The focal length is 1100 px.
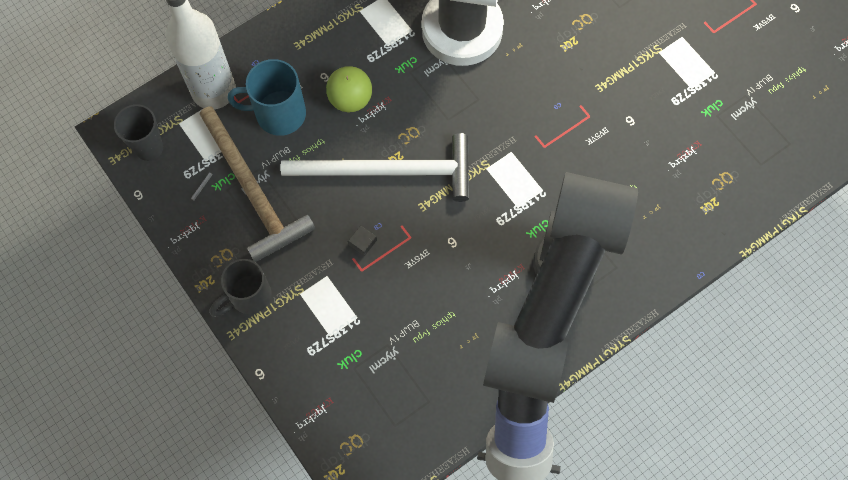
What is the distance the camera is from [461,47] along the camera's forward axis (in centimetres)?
185.2

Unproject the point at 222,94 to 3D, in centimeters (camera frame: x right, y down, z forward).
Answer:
(-33.3, -24.0, 182.4)

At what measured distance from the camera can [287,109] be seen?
1763mm

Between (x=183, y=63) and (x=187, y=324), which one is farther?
(x=187, y=324)

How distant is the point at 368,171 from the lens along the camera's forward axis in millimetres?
1793

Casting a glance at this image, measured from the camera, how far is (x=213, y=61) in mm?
1728

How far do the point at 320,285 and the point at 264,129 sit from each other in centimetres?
28.8

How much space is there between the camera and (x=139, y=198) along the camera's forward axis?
180.4 centimetres

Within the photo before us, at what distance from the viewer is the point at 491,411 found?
1.680m

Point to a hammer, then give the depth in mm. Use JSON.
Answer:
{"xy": [393, 167], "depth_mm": 1791}

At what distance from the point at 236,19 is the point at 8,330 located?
0.902 m

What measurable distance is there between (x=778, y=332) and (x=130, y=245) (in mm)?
1447

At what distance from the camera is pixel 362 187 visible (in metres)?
1.806

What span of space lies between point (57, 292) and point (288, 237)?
0.928 meters

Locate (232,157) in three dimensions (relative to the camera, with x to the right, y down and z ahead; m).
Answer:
(-0.312, -0.134, 1.799)

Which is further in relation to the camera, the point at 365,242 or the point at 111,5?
the point at 111,5

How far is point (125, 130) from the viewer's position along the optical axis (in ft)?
5.850

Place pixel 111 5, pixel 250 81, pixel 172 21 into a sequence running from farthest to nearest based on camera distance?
pixel 111 5
pixel 250 81
pixel 172 21
